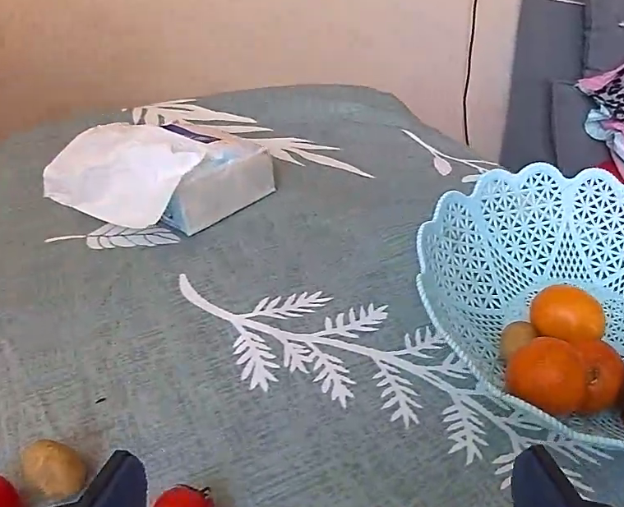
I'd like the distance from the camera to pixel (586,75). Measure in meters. That's 1.418 m.
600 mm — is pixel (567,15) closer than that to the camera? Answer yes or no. no
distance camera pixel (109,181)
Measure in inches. Its depth is about 13.6 in.
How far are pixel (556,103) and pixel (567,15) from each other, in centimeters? I'd say 32.0 cm.
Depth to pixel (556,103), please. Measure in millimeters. It's about 1394 mm away.
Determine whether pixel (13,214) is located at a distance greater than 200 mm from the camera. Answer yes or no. yes
